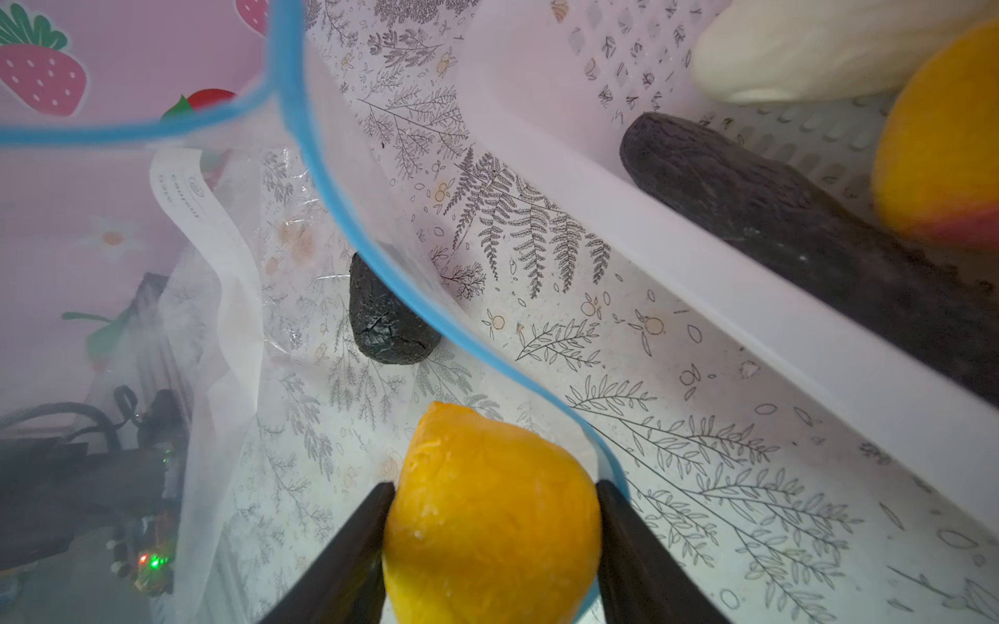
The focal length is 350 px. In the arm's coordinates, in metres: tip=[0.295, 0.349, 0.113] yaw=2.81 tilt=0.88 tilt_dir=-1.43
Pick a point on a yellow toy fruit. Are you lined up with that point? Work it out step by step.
Yellow toy fruit: pixel (490, 553)
Where the gripper would land if lowered vertically: (490, 502)
Offset right in the image ~ 0.013 m
Offset up in the image ~ -0.003 m
Image right, in the arm's axes = (cos(yaw), sin(yaw)) = (cos(2.81), sin(2.81)) = (-0.946, 0.326)
Image up, in the arm's axes = (-sin(yaw), cos(yaw)) = (-0.326, -0.946)
Move = offset right * image right + offset up * image up = 0.013 * (-0.946, 0.326) + (-0.003) * (-0.326, -0.946) = (-0.011, 0.007) m
New position = tip + move = (0.295, 0.349) + (-0.011, 0.007) = (0.284, 0.356) m
Distance to move = sqrt((-0.011)**2 + 0.007**2) = 0.013 m
Lined up (within 0.02 m)? 0.013 < 0.02, so yes
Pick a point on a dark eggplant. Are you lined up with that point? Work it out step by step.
Dark eggplant: pixel (744, 196)
Where the gripper would land if lowered vertically: (490, 502)
Offset right in the image ~ 0.078 m
Offset up in the image ~ 0.092 m
Image right, in the arm's axes = (cos(yaw), sin(yaw)) = (cos(2.81), sin(2.81)) = (-0.946, 0.326)
Image up, in the arm's axes = (-sin(yaw), cos(yaw)) = (-0.326, -0.946)
Move = offset right * image right + offset up * image up = 0.078 * (-0.946, 0.326) + 0.092 * (-0.326, -0.946) = (-0.104, -0.062) m
New position = tip + move = (0.295, 0.349) + (-0.104, -0.062) = (0.191, 0.287) m
Distance to move = sqrt((-0.104)**2 + (-0.062)**2) = 0.121 m
Lined up (within 0.02 m)? 0.121 >= 0.02, so no
